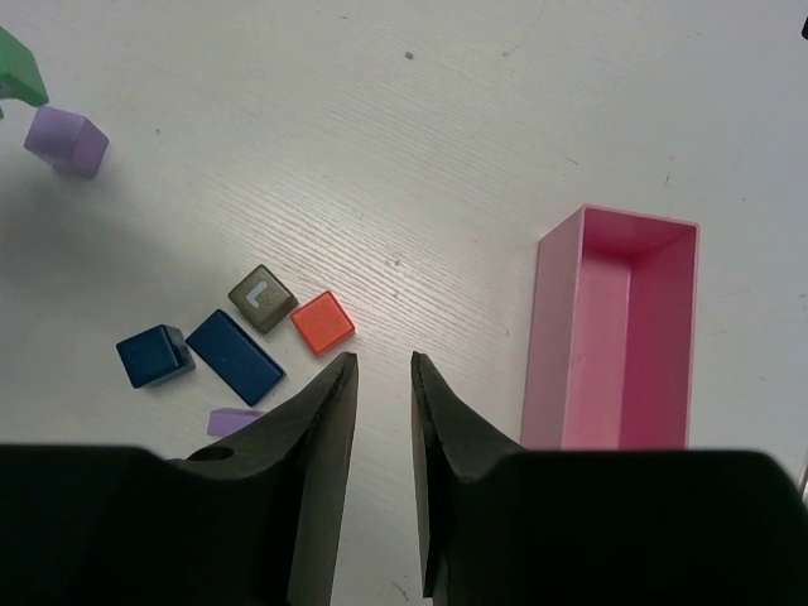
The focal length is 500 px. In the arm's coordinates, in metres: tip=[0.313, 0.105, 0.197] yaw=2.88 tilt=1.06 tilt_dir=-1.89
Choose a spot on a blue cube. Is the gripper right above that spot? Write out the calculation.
Blue cube: at (155, 356)
Spot straight below the gripper: (368, 382)
Gap right in the image ≈ -0.127 m
Gap up in the image ≈ 0.013 m
Image right, in the arm's axes = (cos(yaw), sin(yaw)) = (cos(2.88), sin(2.88)) = (-0.966, 0.259)
Image up, in the arm's axes = (-sin(yaw), cos(yaw)) = (-0.259, -0.966)
Move = gap right × image right + gap up × image up = -0.127 × (-0.966, 0.259) + 0.013 × (-0.259, -0.966) = (0.119, -0.045) m
Goal = tip + move = (0.313, 0.105) + (0.119, -0.045) = (0.432, 0.060) m
Distance to move = √(0.119² + (-0.045)²) = 0.127 m
Lined up (within 0.02 m)? 0.127 ≥ 0.02, so no
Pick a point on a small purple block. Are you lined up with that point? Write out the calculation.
Small purple block: at (63, 138)
Spot straight below the gripper: (368, 382)
Gap right in the image ≈ -0.192 m
Gap up in the image ≈ 0.146 m
Image right, in the arm's axes = (cos(yaw), sin(yaw)) = (cos(2.88), sin(2.88)) = (-0.966, 0.259)
Image up, in the arm's axes = (-sin(yaw), cos(yaw)) = (-0.259, -0.966)
Move = gap right × image right + gap up × image up = -0.192 × (-0.966, 0.259) + 0.146 × (-0.259, -0.966) = (0.148, -0.191) m
Goal = tip + move = (0.313, 0.105) + (0.148, -0.191) = (0.461, -0.086) m
Distance to move = √(0.148² + (-0.191)²) = 0.242 m
Lined up (within 0.02 m)? 0.242 ≥ 0.02, so no
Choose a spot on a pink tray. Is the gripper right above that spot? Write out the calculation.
Pink tray: at (610, 360)
Spot straight below the gripper: (368, 382)
Gap right in the image ≈ 0.170 m
Gap up in the image ≈ 0.016 m
Image right, in the arm's axes = (cos(yaw), sin(yaw)) = (cos(2.88), sin(2.88)) = (-0.966, 0.259)
Image up, in the arm's axes = (-sin(yaw), cos(yaw)) = (-0.259, -0.966)
Move = gap right × image right + gap up × image up = 0.170 × (-0.966, 0.259) + 0.016 × (-0.259, -0.966) = (-0.168, 0.029) m
Goal = tip + move = (0.313, 0.105) + (-0.168, 0.029) = (0.145, 0.134) m
Distance to move = √((-0.168)² + 0.029²) = 0.170 m
Lined up (within 0.02 m)? 0.170 ≥ 0.02, so no
